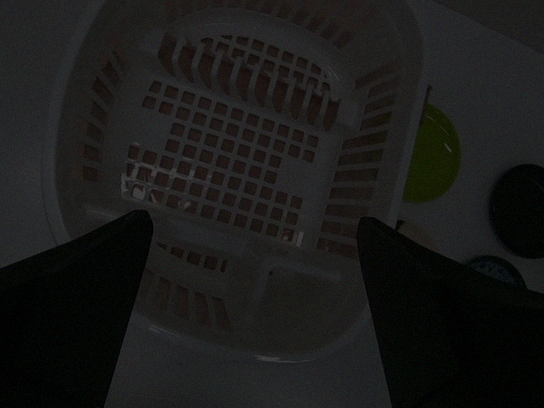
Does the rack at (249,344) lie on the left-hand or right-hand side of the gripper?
Left.
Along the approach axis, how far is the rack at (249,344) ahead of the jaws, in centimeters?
Around 1.8 centimetres.
